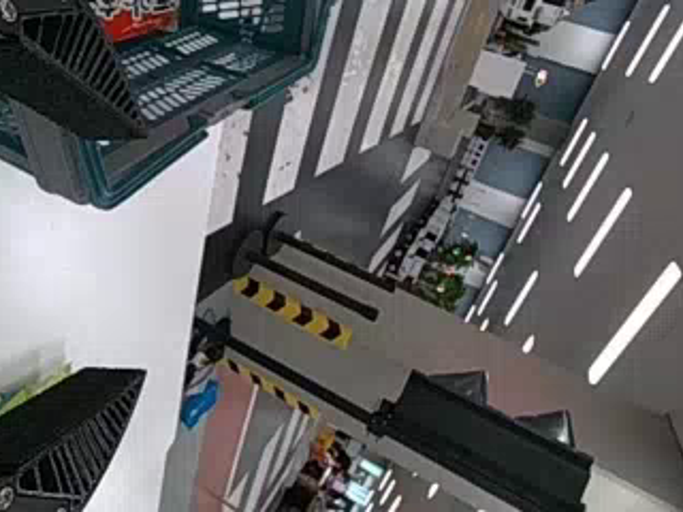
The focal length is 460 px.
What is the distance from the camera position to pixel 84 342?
0.568 m

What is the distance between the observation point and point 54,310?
0.498 meters

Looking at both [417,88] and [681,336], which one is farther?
[417,88]

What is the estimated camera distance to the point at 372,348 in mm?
2780

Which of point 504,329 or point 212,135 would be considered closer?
point 212,135

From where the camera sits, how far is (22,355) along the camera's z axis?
0.480m

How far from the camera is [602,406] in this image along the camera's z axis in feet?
9.455

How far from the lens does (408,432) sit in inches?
72.01

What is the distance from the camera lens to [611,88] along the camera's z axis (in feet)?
33.899

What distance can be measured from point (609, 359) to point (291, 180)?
10.328ft

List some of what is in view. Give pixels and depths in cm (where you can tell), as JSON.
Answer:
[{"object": "crate", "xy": [58, 169], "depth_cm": 25.9}, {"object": "red bag", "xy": [133, 20]}]

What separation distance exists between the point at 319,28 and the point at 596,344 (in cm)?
489.2

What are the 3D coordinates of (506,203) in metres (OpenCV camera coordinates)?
(5.295, -1.692, 15.300)

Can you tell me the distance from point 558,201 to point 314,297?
28.416 feet

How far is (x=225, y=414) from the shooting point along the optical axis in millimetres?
3930

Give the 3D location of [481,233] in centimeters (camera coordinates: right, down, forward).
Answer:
(461.2, -75.0, 1575.4)

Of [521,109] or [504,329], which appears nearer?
[504,329]

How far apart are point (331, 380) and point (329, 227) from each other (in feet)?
6.128
